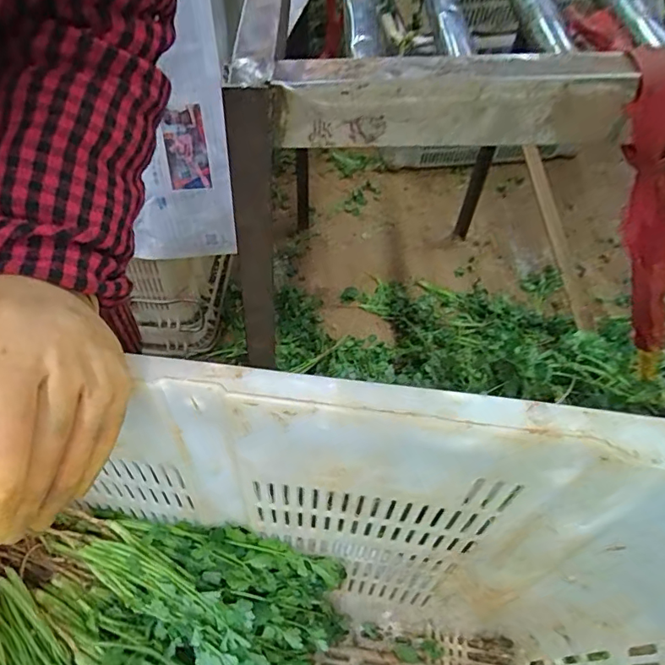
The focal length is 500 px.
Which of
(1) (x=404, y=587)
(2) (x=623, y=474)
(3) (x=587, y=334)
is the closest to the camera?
(2) (x=623, y=474)

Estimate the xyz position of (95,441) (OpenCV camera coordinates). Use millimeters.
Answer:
(-118, 55, 230)

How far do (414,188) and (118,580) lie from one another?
1.382 m

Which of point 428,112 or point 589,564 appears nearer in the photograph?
point 428,112

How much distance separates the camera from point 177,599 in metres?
0.387

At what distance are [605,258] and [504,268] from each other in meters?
0.223

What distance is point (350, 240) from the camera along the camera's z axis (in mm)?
1413

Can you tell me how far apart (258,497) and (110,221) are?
21.7 centimetres

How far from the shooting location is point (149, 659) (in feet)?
1.245

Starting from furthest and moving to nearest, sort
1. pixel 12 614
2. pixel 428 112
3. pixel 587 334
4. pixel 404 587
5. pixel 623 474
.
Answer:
pixel 587 334, pixel 404 587, pixel 12 614, pixel 428 112, pixel 623 474

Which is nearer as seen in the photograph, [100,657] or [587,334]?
[100,657]

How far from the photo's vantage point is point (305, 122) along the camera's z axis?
31.0 centimetres

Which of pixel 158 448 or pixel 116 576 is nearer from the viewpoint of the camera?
pixel 158 448

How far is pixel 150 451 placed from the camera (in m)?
0.325

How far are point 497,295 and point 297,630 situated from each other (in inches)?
39.23

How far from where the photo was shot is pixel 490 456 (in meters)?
0.274

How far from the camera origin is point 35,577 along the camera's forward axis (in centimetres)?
38.1

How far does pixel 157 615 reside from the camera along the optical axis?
384 mm

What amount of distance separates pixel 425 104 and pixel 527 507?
24.4 centimetres

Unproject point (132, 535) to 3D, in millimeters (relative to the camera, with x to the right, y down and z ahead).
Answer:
(-185, 187, 417)

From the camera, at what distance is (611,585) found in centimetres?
36.5

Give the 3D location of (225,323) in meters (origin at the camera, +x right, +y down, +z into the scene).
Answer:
(-0.272, -0.016, 1.226)

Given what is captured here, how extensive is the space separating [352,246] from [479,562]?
1.091 meters
